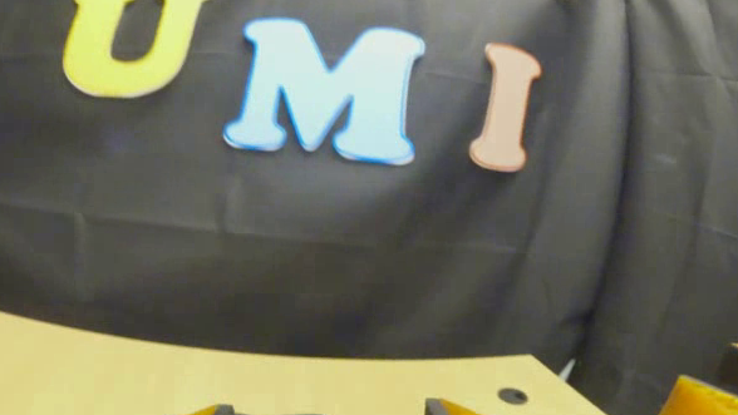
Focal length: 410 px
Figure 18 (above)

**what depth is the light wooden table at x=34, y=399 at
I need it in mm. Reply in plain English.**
Estimated at 355 millimeters.

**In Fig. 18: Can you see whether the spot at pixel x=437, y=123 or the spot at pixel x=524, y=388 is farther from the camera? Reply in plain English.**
The farther one is the spot at pixel x=437, y=123.

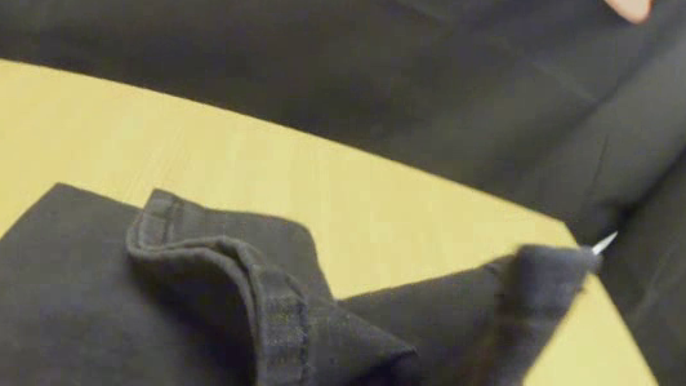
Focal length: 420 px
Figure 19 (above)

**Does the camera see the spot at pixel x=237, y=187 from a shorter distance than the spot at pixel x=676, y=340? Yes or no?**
yes

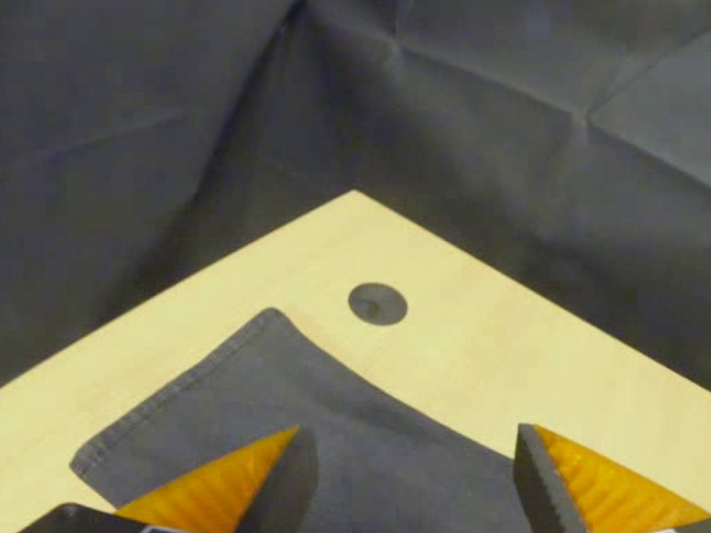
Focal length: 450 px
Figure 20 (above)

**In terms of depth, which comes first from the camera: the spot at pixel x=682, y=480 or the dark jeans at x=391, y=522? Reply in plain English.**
The dark jeans at x=391, y=522, I think.

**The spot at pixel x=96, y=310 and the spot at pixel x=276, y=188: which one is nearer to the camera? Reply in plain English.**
Should be the spot at pixel x=96, y=310.

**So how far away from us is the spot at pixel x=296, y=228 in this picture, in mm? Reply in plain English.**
It's 539 millimeters away.

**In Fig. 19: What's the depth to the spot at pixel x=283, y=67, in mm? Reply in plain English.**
640 millimeters from the camera.

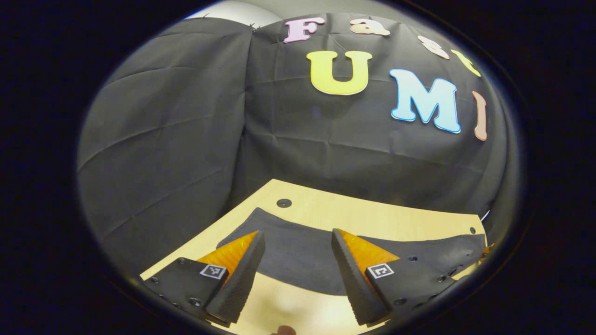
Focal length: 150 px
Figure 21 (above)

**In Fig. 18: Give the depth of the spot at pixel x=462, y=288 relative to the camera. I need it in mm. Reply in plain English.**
The depth is 922 millimeters.

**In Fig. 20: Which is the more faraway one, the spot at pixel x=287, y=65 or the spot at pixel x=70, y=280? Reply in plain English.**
The spot at pixel x=287, y=65 is farther.

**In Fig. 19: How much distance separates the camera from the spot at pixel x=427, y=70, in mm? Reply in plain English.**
It's about 646 millimeters away.

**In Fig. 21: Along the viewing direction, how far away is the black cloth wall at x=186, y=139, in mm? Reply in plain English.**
The camera is 752 millimeters from the black cloth wall at x=186, y=139.

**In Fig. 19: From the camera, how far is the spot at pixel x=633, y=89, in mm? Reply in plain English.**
Approximately 650 millimeters.

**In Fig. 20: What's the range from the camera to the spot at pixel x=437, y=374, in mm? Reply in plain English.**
Close to 397 millimeters.

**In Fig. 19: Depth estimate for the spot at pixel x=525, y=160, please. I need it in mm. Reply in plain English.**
747 millimeters, roughly.

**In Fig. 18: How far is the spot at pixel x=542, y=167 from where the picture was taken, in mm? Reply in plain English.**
The camera is 943 millimeters from the spot at pixel x=542, y=167.

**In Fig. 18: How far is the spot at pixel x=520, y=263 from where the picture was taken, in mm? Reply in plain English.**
I'd estimate 951 millimeters.

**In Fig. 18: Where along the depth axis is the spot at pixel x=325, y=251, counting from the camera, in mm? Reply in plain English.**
Estimated at 848 millimeters.

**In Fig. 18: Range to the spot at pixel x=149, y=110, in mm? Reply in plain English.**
Looks like 766 millimeters.

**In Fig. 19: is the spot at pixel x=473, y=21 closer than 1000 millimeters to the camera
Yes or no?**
yes

